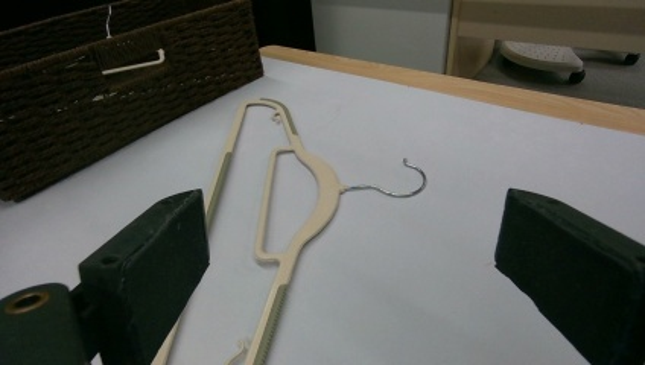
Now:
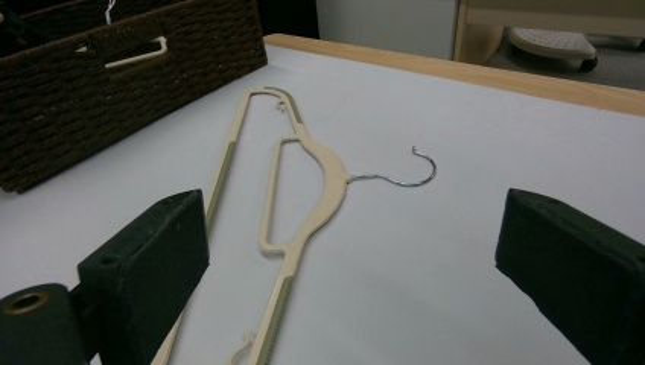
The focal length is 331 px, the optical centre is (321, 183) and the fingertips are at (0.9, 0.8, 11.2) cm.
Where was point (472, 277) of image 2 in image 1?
[466, 282]
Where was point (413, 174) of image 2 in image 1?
[404, 185]
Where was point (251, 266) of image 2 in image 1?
[247, 275]
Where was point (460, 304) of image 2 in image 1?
[454, 308]
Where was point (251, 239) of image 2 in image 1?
[247, 248]
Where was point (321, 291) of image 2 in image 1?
[315, 298]
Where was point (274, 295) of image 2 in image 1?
[268, 302]
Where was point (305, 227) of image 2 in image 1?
[299, 236]
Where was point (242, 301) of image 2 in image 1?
[238, 309]
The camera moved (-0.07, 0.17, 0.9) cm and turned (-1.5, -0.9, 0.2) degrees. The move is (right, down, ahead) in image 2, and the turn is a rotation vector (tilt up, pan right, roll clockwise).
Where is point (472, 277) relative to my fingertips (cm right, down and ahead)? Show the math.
Match in image 1: (466, 282)
Lens distortion: small
Corrected for the turn = (466, 282) rotated by (1.5, 0.9, -0.2) degrees = (471, 273)
Parallax in y = 273 − 277 = -4 px, too small to triangulate
Estimated depth ≈ 21.5 cm
Right of the camera = (x − centre x) × depth / focal length = (472 − 321) × 21.5 / 331 = 9.8 cm
Down from the camera = (y − centre y) × depth / focal length = (277 − 183) × 21.5 / 331 = 6.1 cm
From the fingertips = (right, down, depth) − fingertips = (9.8, 6.1, 21.5) − (0.9, 0.8, 11.2) = (8.9, 5.3, 10.3) cm
Between the fingers? no
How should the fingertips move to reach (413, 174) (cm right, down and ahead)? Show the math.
Match in image 1: (404, 185)
Lens distortion: small
Corrected for the turn = (404, 185) rotated by (1.5, 0.9, -0.2) degrees = (410, 176)
Parallax in x = 410 − 413 = -3 px, too small to triangulate
Estimated depth ≈ 29.7 cm
Right of the camera = (x − centre x) × depth / focal length = (413 − 321) × 29.7 / 331 = 8.3 cm
Down from the camera = (y − centre y) × depth / focal length = (174 − 183) × 29.7 / 331 = -0.8 cm
From the fingertips = (right, down, depth) − fingertips = (8.3, -0.8, 29.7) − (0.9, 0.8, 11.2) = (7.4, -1.6, 18.5) cm
Between the fingers? no
